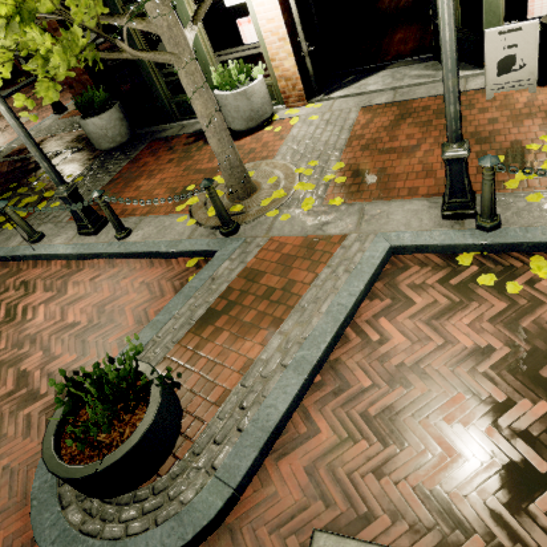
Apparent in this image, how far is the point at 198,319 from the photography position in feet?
16.5

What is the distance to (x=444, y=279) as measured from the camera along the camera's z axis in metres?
4.36

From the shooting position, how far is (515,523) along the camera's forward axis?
277 cm

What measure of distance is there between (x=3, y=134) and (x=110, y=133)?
8400 millimetres

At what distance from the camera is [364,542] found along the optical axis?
2998 mm

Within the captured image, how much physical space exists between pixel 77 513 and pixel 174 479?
33.2 inches

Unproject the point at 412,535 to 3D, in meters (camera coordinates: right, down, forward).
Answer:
(0.95, 1.75, 2.93)

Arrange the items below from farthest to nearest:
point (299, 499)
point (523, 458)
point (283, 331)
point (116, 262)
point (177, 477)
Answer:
1. point (116, 262)
2. point (283, 331)
3. point (177, 477)
4. point (299, 499)
5. point (523, 458)

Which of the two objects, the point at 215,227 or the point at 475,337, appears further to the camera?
the point at 215,227

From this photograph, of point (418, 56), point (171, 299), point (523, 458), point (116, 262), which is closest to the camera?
point (523, 458)

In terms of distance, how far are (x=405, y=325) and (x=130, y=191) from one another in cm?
609

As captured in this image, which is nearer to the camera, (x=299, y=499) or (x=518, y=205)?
(x=299, y=499)

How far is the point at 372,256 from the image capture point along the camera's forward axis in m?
4.73

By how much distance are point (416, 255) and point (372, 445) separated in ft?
7.24

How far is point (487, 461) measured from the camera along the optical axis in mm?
3069

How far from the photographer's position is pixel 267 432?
3670mm

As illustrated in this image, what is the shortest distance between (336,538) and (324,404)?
3.37ft

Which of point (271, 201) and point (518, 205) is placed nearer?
point (518, 205)

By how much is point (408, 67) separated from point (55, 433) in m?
8.50

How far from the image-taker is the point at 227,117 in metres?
8.41

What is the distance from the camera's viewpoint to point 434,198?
5123 mm

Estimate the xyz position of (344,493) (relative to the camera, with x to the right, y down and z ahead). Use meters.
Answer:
(0.55, 1.63, 3.28)

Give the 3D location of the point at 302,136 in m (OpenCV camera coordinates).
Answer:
(0.54, -2.54, 7.62)
